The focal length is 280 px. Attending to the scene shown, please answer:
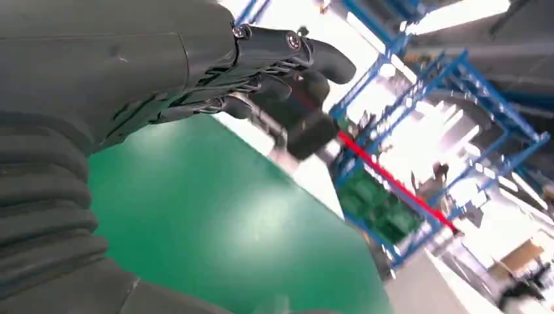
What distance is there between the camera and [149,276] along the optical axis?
0.316 meters
